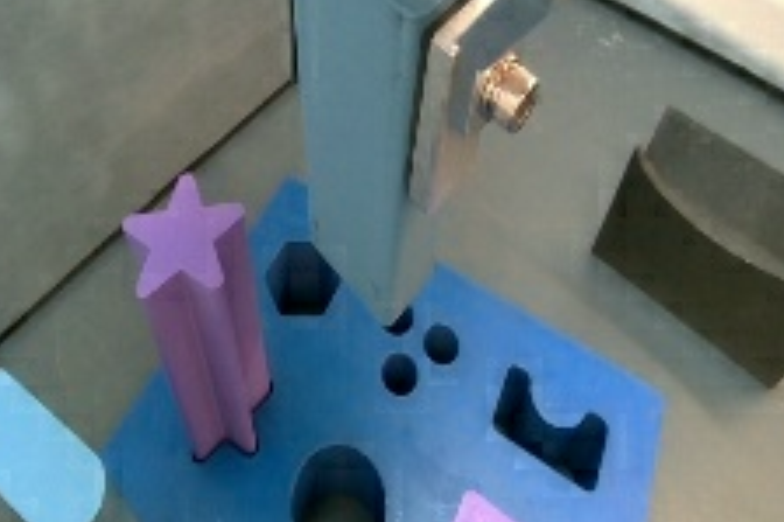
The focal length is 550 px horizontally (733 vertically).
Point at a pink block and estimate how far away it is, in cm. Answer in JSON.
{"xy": [194, 285], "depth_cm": 18.9}
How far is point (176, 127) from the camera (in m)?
0.410
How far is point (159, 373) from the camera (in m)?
0.281
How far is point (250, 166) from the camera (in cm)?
42.5
